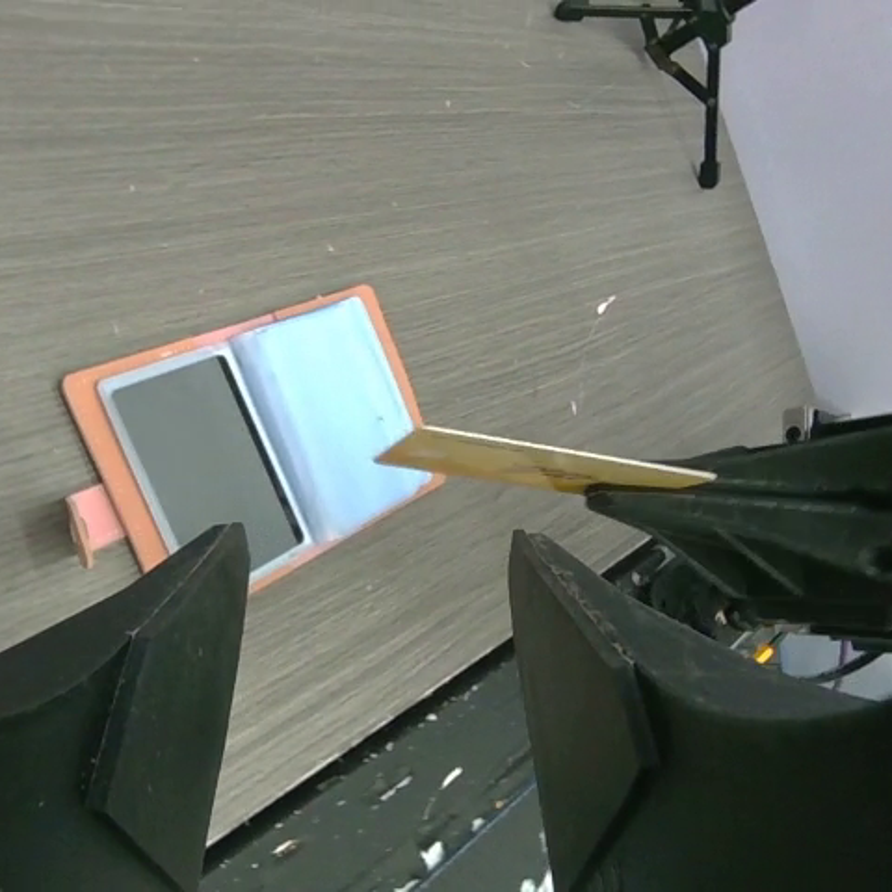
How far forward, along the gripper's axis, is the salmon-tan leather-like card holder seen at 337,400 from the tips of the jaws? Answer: 17 centimeters or so.
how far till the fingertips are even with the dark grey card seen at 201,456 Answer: It's 12 centimeters.
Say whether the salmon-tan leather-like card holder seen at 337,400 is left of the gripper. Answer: Yes.
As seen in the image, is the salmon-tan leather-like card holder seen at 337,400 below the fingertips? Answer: No.
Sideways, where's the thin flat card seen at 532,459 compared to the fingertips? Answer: 5 centimeters to the right, approximately.
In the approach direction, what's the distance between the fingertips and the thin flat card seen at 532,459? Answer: 7 centimeters along the approach axis.
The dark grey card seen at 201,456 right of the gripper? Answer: No.
